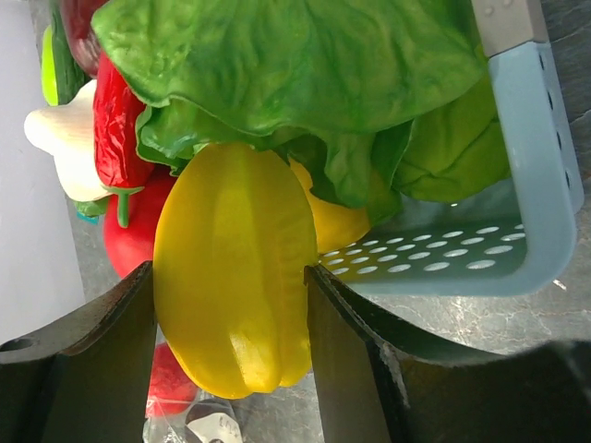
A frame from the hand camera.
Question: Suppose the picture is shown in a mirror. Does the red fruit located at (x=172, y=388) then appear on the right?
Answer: Yes.

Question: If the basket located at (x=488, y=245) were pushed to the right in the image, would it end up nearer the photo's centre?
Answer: No.

